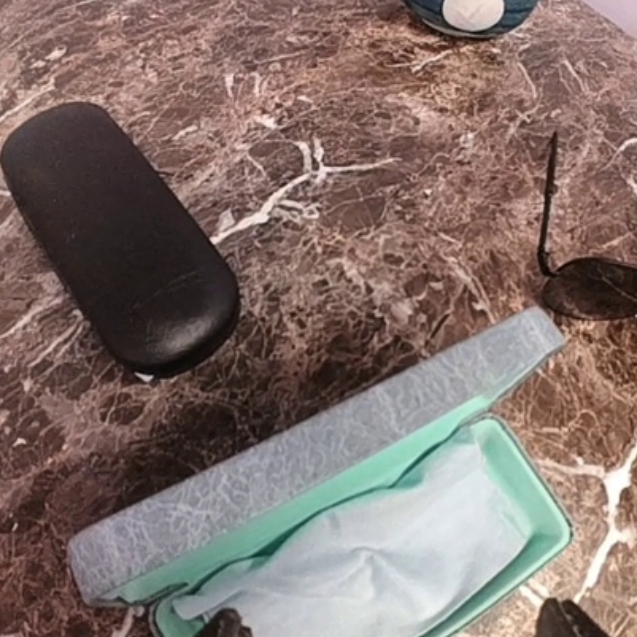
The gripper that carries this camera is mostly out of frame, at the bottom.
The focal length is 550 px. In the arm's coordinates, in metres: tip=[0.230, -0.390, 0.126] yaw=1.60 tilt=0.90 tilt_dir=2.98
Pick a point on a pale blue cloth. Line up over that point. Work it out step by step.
Pale blue cloth: at (378, 567)
Where the gripper would land: (329, 615)
Gap right in the picture ~ 0.019 m
Gap up in the picture ~ 0.018 m
Picture right, in the arm's axes = (cos(yaw), sin(yaw)) = (cos(1.60), sin(1.60)) = (-0.029, 1.000)
Picture up, in the arm's axes = (-sin(yaw), cos(yaw)) = (-1.000, -0.029)
Move = gap right * picture right + gap up * picture up = 0.019 * (-0.029, 1.000) + 0.018 * (-1.000, -0.029) = (-0.019, 0.018) m
Target = tip + move = (0.230, -0.390) + (-0.019, 0.018) = (0.211, -0.372) m
Length of the move = sqrt((-0.019)**2 + 0.018**2) = 0.026 m
Lined up before the move (within 0.02 m)? 0.026 >= 0.02, so no
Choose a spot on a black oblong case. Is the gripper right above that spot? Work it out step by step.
Black oblong case: at (138, 266)
Where the gripper would land: (329, 615)
Gap right in the picture ~ -0.083 m
Gap up in the picture ~ 0.124 m
Picture right, in the arm's axes = (cos(yaw), sin(yaw)) = (cos(1.60), sin(1.60)) = (-0.029, 1.000)
Picture up, in the arm's axes = (-sin(yaw), cos(yaw)) = (-1.000, -0.029)
Move = gap right * picture right + gap up * picture up = -0.083 * (-0.029, 1.000) + 0.124 * (-1.000, -0.029) = (-0.122, -0.087) m
Target = tip + move = (0.230, -0.390) + (-0.122, -0.087) = (0.108, -0.477) m
Length of the move = sqrt((-0.122)**2 + (-0.087)**2) = 0.150 m
Lined up (within 0.02 m)? 0.150 >= 0.02, so no
